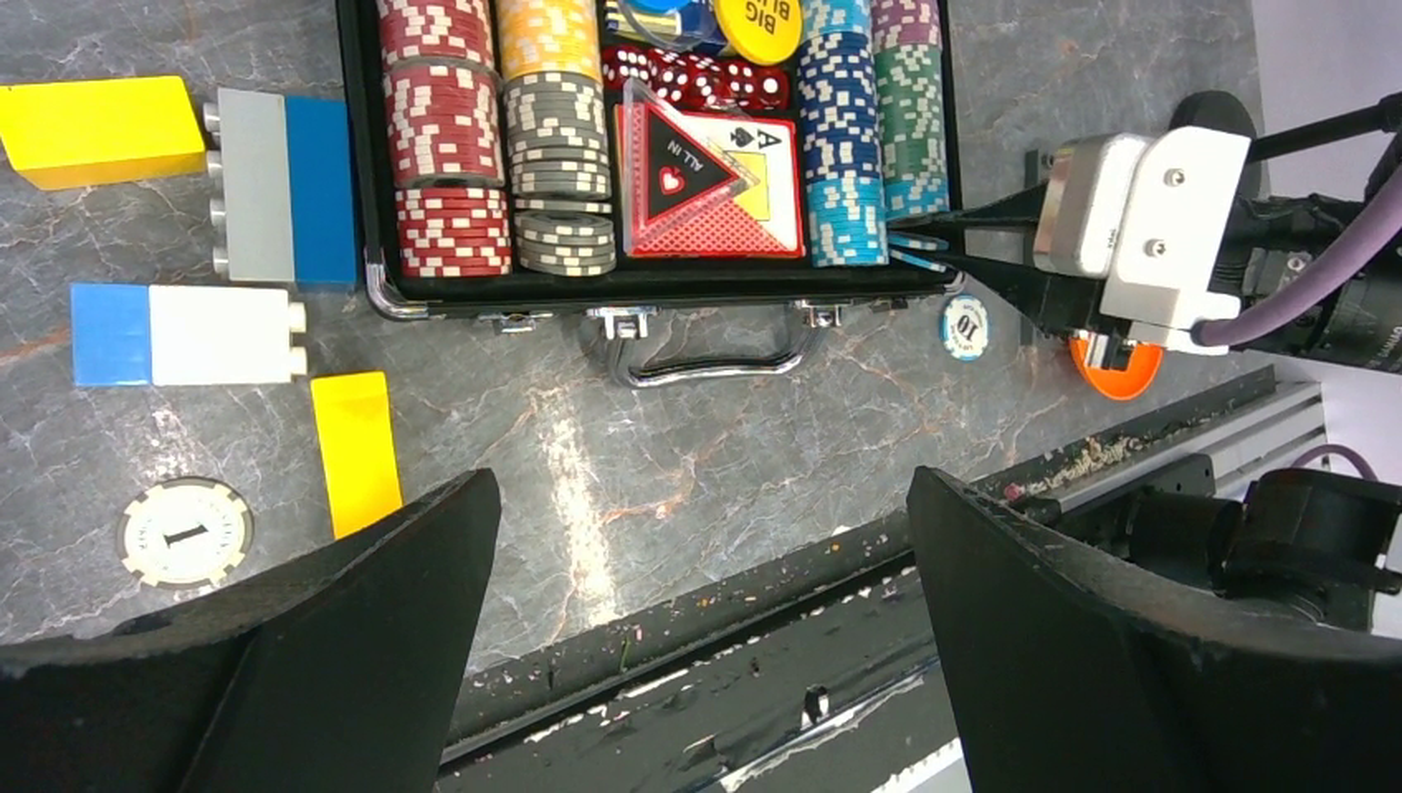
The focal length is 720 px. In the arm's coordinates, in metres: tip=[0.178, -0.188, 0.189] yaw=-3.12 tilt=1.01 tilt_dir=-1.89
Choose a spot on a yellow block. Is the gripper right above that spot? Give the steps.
Yellow block: pixel (100, 131)
Where the gripper would land: (509, 457)
Error right in the image ≈ -0.136 m
Error up in the image ≈ 0.106 m
Image right, in the arm's axes = (cos(yaw), sin(yaw)) = (cos(-3.12), sin(-3.12)) = (-1.000, -0.022)
Image up, in the arm's axes = (-sin(yaw), cos(yaw)) = (0.022, -1.000)
Move = error right · image right + error up · image up = -0.136 · (-1.000, -0.022) + 0.106 · (0.022, -1.000) = (0.138, -0.103) m
New position = tip + move = (0.178, -0.188) + (0.138, -0.103) = (0.316, -0.291) m
Length of the move = √(0.138² + (-0.103)²) = 0.172 m
Lined up (within 0.02 m)? 0.172 ≥ 0.02, so no
